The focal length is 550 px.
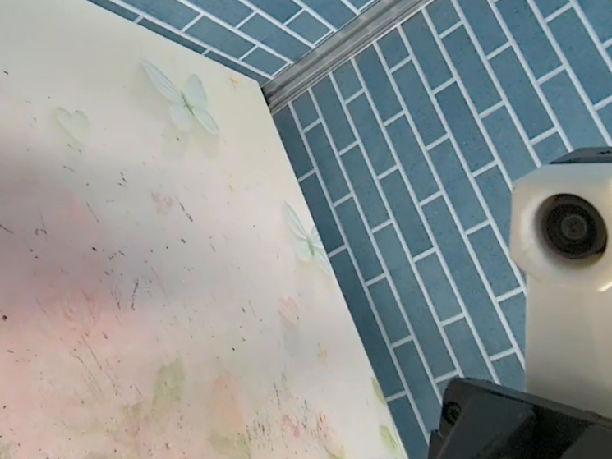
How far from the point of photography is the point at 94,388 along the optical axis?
37.5 centimetres

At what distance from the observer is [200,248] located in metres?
0.541

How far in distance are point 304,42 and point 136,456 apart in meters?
0.603

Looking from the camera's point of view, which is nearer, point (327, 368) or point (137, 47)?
point (137, 47)

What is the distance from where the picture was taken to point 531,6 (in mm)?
723

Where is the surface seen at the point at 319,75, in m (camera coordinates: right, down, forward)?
(0.018, -0.224, 0.857)

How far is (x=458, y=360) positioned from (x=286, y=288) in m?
0.284

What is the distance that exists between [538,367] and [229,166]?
0.524 meters

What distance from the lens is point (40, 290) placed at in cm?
37.1

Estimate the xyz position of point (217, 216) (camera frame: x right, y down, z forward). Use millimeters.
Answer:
(-96, -12, 588)

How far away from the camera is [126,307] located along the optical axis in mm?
429

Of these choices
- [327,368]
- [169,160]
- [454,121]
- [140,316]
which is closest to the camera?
[140,316]

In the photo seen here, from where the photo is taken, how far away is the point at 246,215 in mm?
637

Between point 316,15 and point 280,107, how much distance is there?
16.8 cm

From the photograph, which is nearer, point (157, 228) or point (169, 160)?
point (157, 228)

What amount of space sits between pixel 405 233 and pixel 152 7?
441mm

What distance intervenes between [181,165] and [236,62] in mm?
272

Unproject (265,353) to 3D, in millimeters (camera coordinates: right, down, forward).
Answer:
(-42, 116, 559)

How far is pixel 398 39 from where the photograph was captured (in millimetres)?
808

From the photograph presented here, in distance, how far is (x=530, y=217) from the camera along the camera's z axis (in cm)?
15.4

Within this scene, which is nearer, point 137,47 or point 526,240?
point 526,240

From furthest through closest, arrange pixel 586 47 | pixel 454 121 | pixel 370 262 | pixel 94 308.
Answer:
pixel 370 262 → pixel 454 121 → pixel 586 47 → pixel 94 308

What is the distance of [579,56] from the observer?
0.698m
